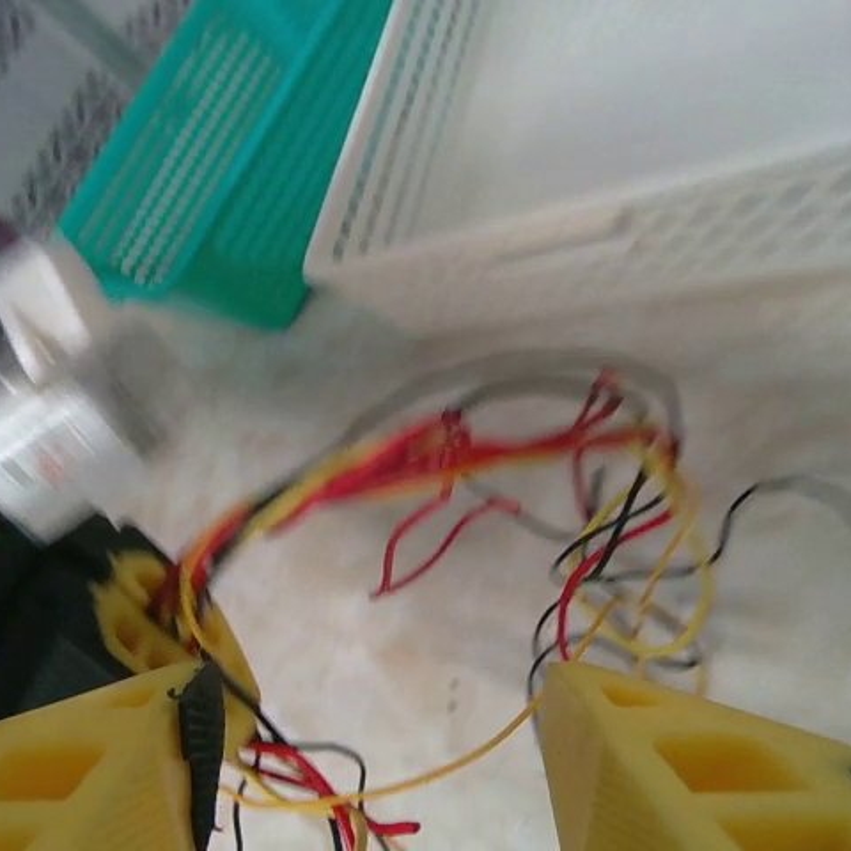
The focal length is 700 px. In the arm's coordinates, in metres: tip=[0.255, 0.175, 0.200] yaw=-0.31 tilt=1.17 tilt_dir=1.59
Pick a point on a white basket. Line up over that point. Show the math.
White basket: pixel (550, 155)
Where the gripper would land: (743, 814)
Offset right in the image ≈ -0.004 m
Offset up in the image ≈ 0.331 m
Image right, in the arm's axes = (cos(yaw), sin(yaw)) = (cos(-0.31), sin(-0.31)) = (0.952, -0.305)
Image up, in the arm's axes = (-sin(yaw), cos(yaw)) = (0.305, 0.952)
Move = offset right · image right + offset up · image up = -0.004 · (0.952, -0.305) + 0.331 · (0.305, 0.952) = (0.097, 0.316) m
Target = tip + move = (0.255, 0.175) + (0.097, 0.316) = (0.352, 0.491) m
Distance to move = √(0.097² + 0.316²) = 0.331 m
Lined up before moving (within 0.02 m)? 0.331 ≥ 0.02, so no
